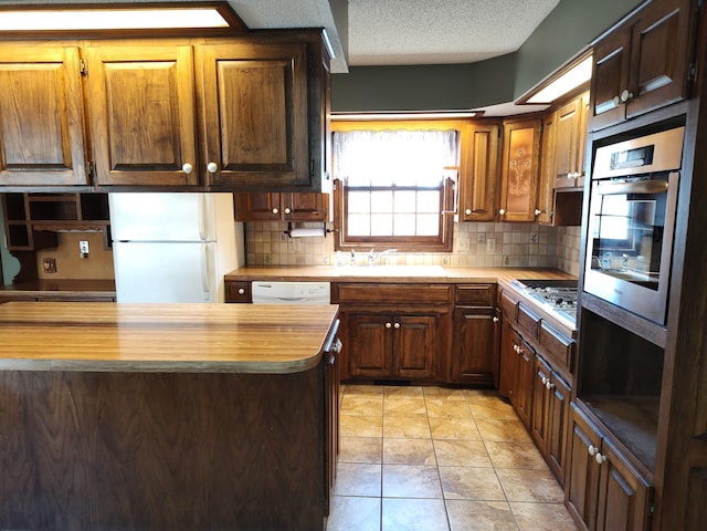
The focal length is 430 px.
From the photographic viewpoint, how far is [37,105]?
1.80 metres

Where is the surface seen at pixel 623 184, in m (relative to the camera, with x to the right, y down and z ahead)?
(0.96, -0.29, 1.52)

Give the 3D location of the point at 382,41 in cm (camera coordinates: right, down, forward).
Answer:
(19, -147, 280)

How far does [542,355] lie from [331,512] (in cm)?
138

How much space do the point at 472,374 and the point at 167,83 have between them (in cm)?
286

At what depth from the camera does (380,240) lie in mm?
3889

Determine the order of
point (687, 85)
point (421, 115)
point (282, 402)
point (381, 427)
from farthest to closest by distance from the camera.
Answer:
point (421, 115) > point (381, 427) > point (282, 402) > point (687, 85)

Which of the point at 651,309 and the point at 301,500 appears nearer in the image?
the point at 651,309

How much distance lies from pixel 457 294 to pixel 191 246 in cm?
203

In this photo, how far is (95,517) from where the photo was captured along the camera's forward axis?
1836mm

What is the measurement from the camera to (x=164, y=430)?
1777 mm

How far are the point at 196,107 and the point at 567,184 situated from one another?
2228 mm

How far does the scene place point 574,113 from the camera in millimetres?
2592

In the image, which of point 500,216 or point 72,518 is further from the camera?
point 500,216

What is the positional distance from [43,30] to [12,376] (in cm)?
142

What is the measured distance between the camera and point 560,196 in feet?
9.59

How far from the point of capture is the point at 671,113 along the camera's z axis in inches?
50.1

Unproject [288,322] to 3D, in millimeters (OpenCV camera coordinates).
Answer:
(-304, 267, 2006)

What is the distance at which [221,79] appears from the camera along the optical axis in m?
1.75

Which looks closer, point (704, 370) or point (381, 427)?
point (704, 370)

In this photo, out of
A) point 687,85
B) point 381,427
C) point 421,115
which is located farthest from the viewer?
point 421,115

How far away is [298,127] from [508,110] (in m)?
2.04

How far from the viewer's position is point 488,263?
150 inches
